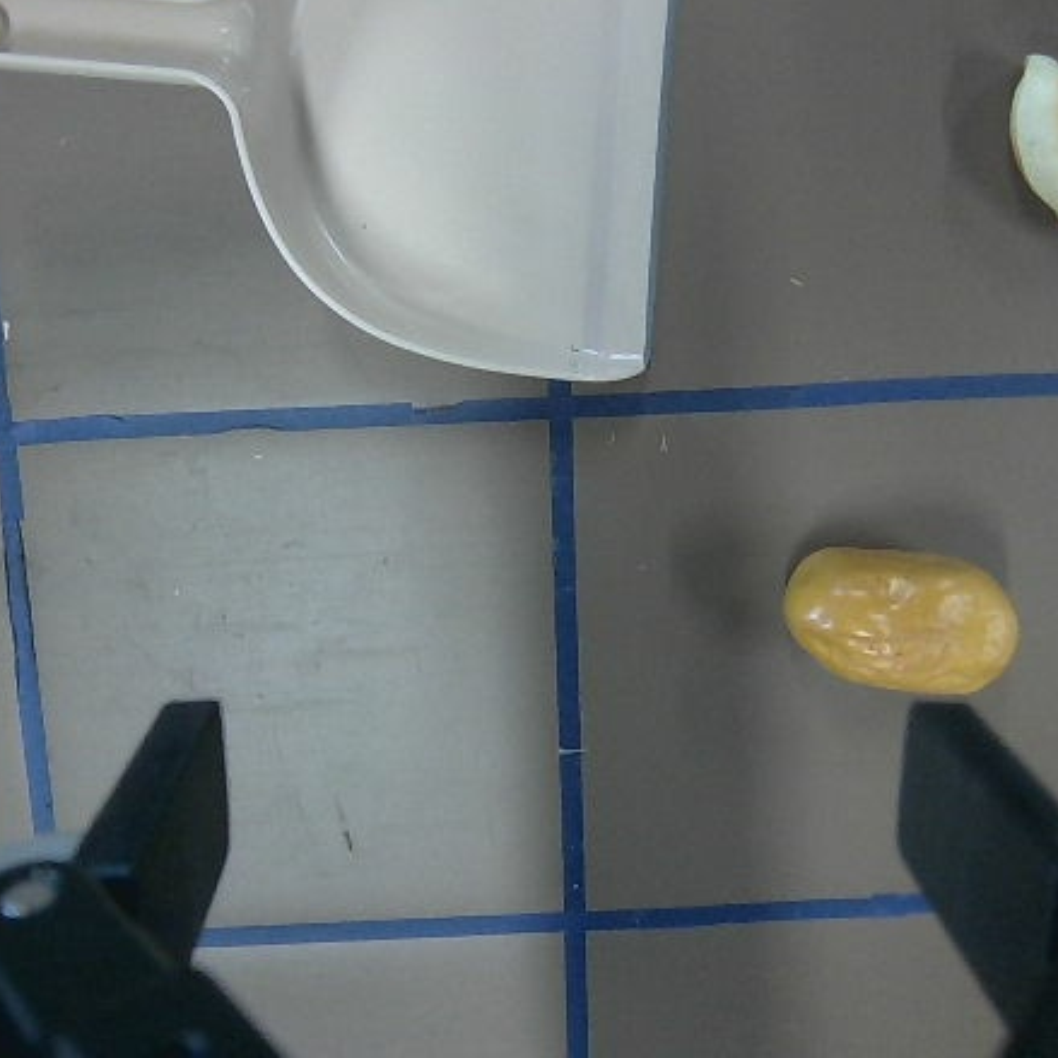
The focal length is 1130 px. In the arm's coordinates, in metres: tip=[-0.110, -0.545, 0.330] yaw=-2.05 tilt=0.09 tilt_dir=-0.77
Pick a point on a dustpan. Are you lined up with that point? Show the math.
Dustpan: pixel (432, 71)
Going straight down, the gripper lands at: (507, 476)
Offset right in the image: about -0.027 m
Offset up in the image: about 0.165 m
Image right, in the arm's axes = (cos(yaw), sin(yaw)) = (cos(-2.05), sin(-2.05)) = (-0.461, -0.887)
Image up, in the arm's axes = (-sin(yaw), cos(yaw)) = (0.887, -0.461)
Move = offset right * image right + offset up * image up = -0.027 * (-0.461, -0.887) + 0.165 * (0.887, -0.461) = (0.159, -0.052) m
New position = tip + move = (-0.110, -0.545) + (0.159, -0.052) = (0.049, -0.597) m
Length of the move = sqrt(0.159^2 + (-0.052)^2) = 0.167 m
Lined up (within 0.02 m)? 0.167 >= 0.02, so no
